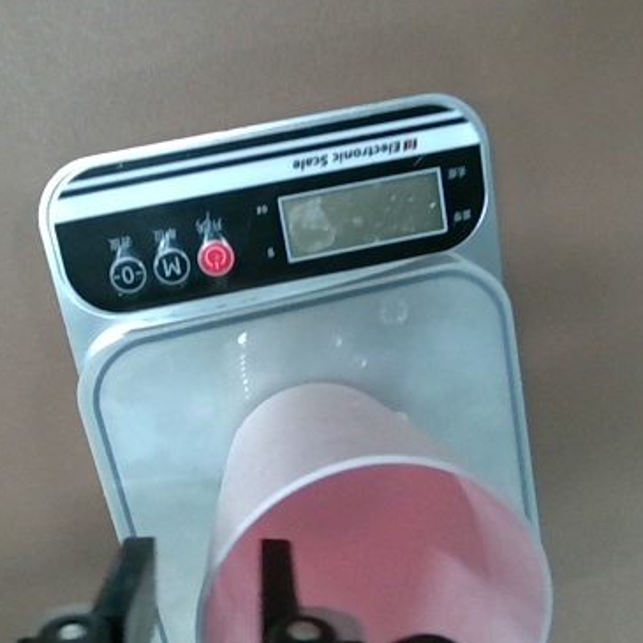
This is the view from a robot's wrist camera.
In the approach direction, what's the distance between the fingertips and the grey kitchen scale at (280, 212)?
about 0.071 metres

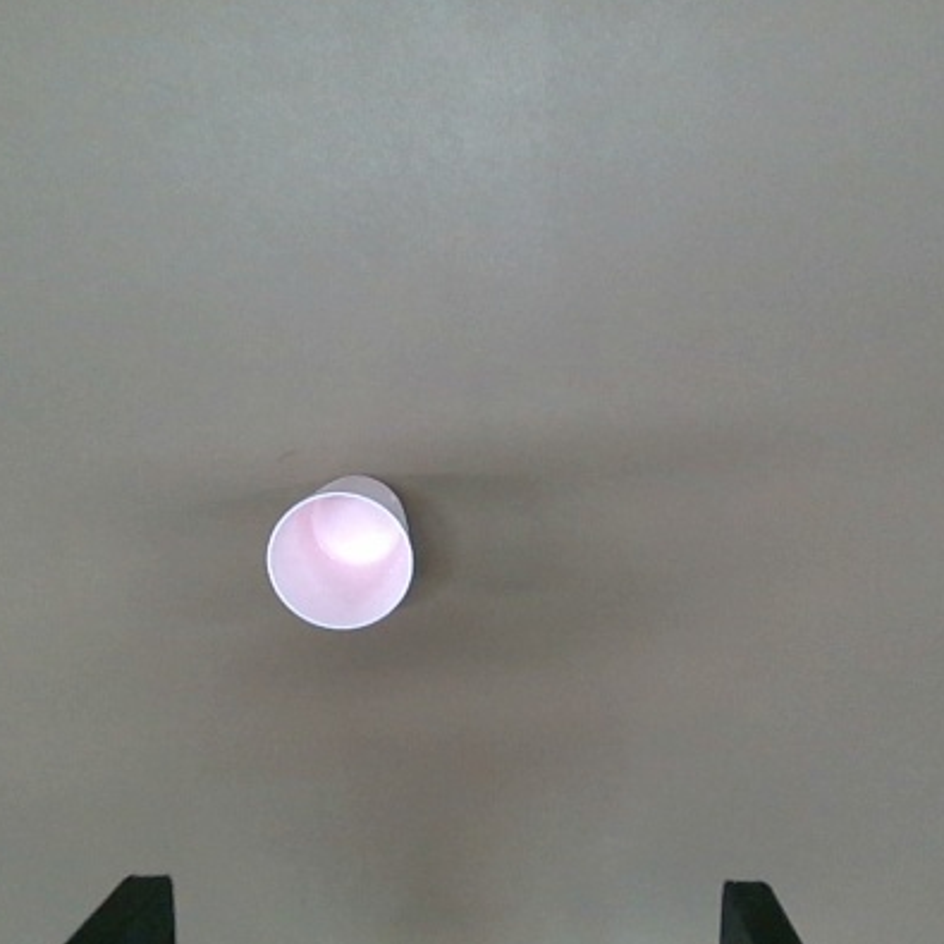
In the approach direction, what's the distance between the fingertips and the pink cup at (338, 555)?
about 0.391 metres

